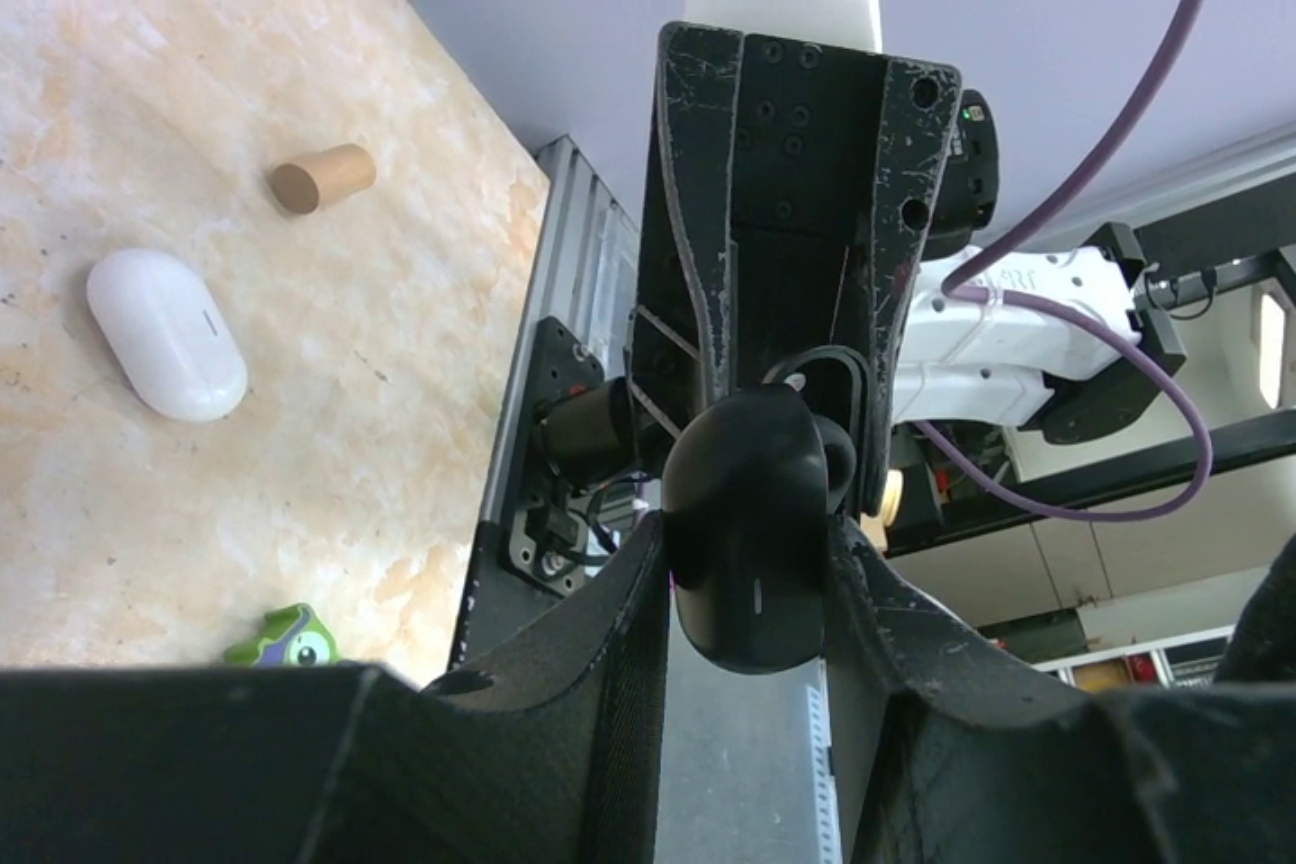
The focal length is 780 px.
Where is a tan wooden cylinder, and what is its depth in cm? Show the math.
Position in the image: (326, 175)
Opposite edges: (276, 194), (371, 160)
Apparent size = sqrt((371 - 276)^2 + (194 - 160)^2) = 101 px
True size: about 5.2 cm
Distance from the camera = focal length * true size / apparent size = 780 * 5.2 / 101 = 40.2 cm
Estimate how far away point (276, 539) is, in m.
0.322
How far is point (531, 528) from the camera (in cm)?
46.5
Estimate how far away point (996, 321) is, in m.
0.408
